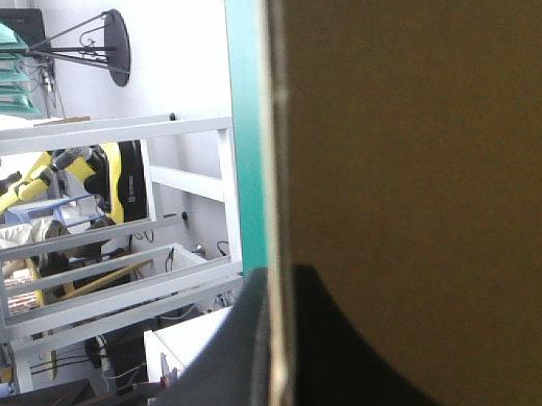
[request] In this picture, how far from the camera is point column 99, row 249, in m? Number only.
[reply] 3.4
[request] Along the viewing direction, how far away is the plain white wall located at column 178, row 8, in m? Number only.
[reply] 2.5
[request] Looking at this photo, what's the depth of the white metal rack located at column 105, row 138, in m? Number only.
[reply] 1.7
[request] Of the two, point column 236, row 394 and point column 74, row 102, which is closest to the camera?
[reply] point column 236, row 394
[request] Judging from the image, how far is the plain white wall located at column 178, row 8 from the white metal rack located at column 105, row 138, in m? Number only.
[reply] 1.1
